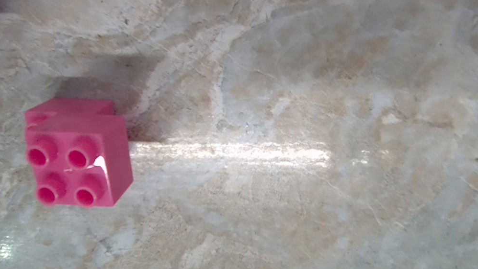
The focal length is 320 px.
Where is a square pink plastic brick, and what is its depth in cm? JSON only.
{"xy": [78, 158], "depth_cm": 12.9}
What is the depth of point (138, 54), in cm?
15.5
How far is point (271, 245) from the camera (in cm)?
18.6
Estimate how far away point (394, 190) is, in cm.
17.0
